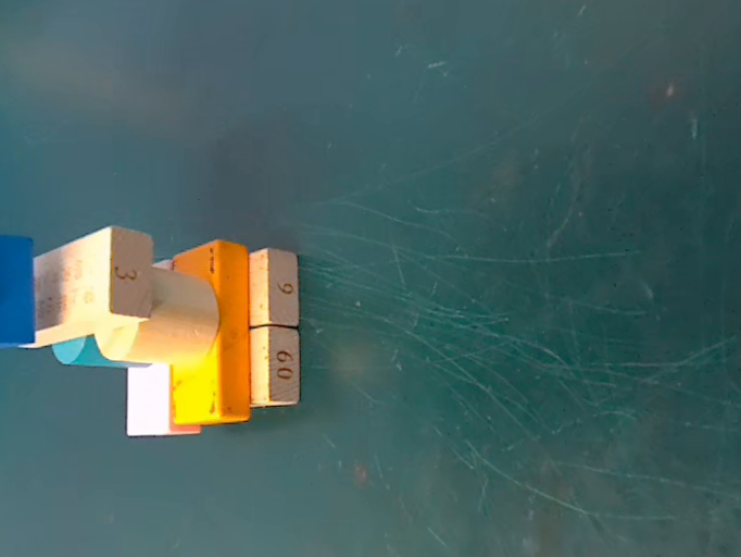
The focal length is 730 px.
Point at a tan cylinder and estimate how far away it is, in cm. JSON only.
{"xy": [172, 338], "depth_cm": 23.3}
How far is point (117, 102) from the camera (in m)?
0.361
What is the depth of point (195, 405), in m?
0.251
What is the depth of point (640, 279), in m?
0.175
